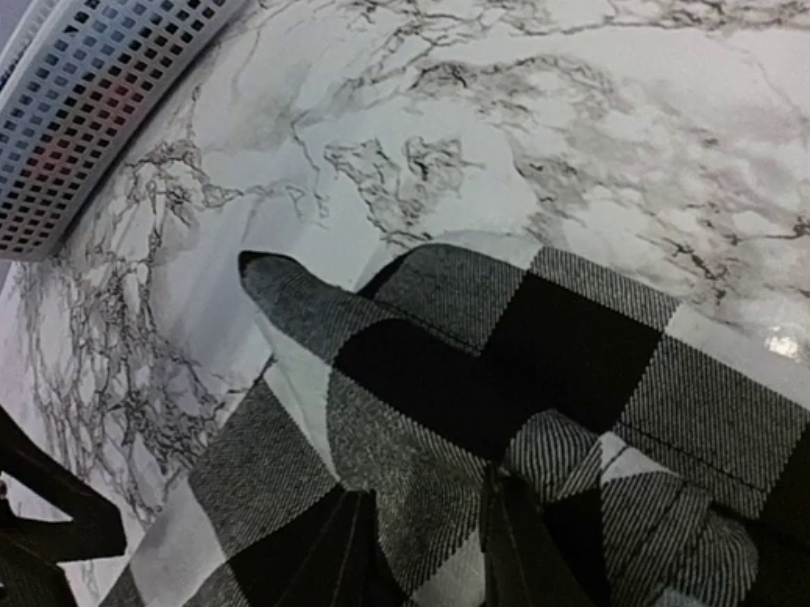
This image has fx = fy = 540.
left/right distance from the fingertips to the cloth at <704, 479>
0.051 meters right
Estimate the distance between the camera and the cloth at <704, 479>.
0.081 meters
